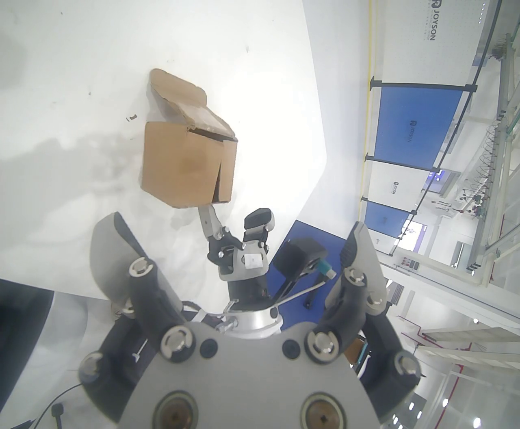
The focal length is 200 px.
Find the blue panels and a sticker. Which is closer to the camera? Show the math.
Blue panels: pixel (407, 121), depth ≈ 270.0 cm
Sticker: pixel (252, 260), depth ≈ 27.2 cm
Depths: 27.2 < 270.0
Closer to the camera: sticker
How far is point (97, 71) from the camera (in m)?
0.174
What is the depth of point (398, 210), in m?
4.155
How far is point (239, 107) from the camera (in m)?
0.321
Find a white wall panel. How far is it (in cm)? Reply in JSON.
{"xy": [430, 24], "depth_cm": 173.4}
